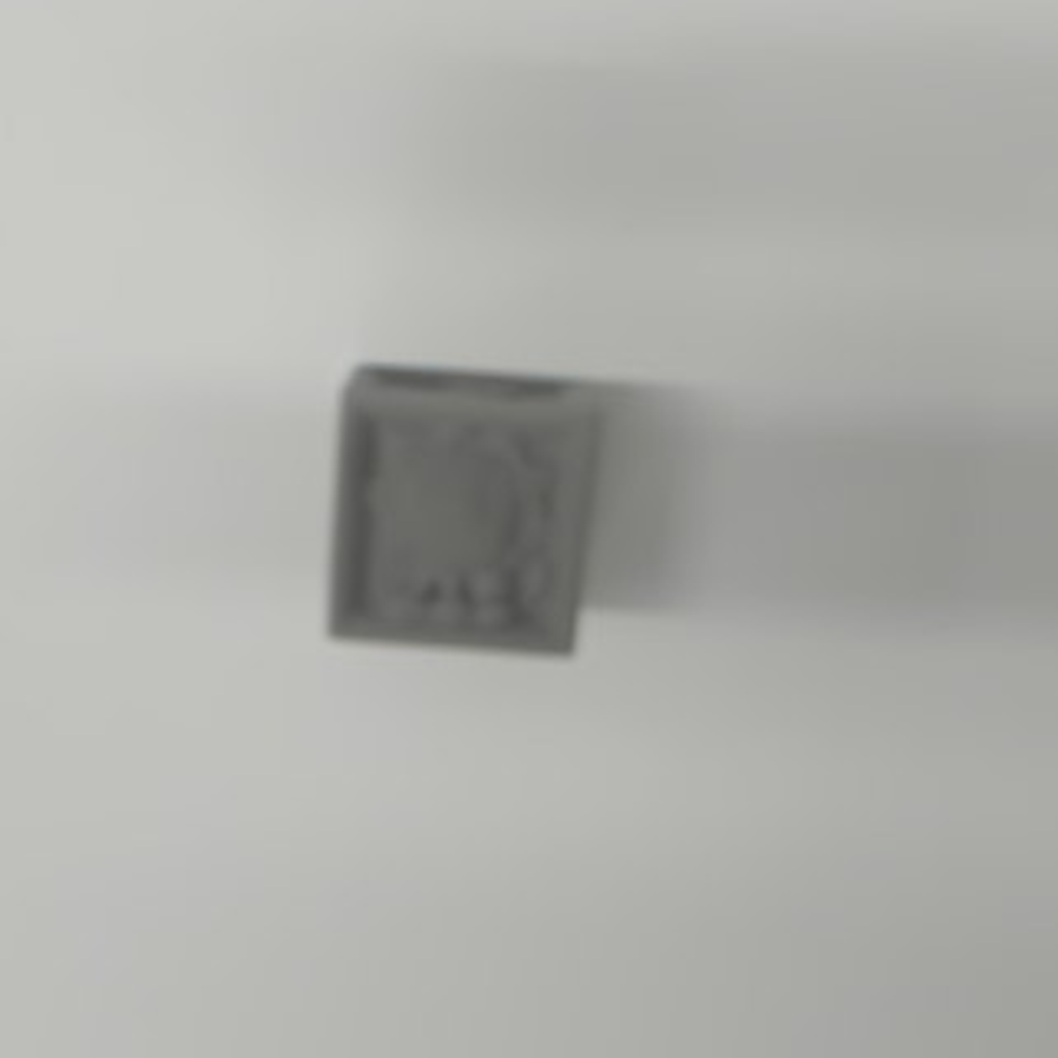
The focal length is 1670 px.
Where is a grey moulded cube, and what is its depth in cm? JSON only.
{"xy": [469, 472], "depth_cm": 34.8}
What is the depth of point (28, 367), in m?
0.40
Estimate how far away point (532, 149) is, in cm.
37.9
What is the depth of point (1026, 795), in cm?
42.2
